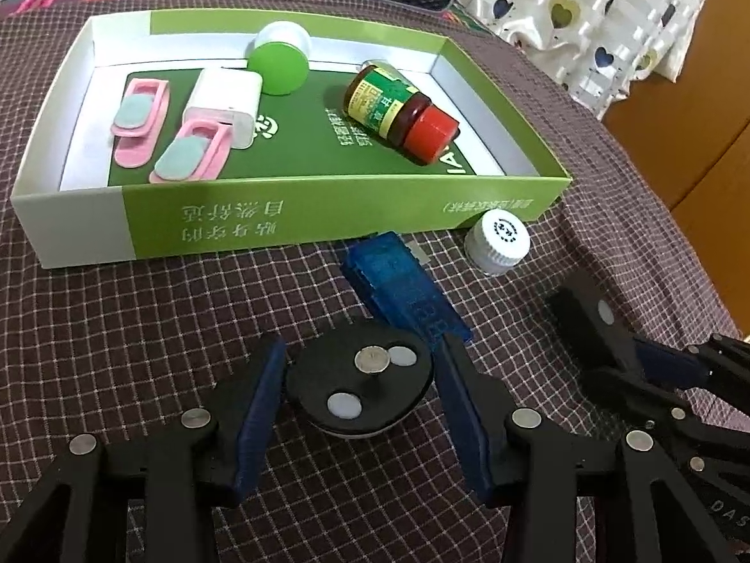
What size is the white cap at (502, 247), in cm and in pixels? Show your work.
True size ≈ 2.6 cm
Opposite edges: (476, 221), (518, 264)
Size in pixels = √((518 − 476)² + (264 − 221)²) = 60 px
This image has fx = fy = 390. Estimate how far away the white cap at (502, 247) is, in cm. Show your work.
Distance = focal length × true size / size in pixels = 390 × 2.6 / 60 = 16.9 cm
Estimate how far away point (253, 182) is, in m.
0.11
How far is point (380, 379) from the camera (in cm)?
10.9
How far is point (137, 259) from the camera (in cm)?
12.1
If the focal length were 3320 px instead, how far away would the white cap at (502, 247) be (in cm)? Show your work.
Distance = focal length × true size / size in pixels = 3320 × 2.6 / 60 = 143.9 cm
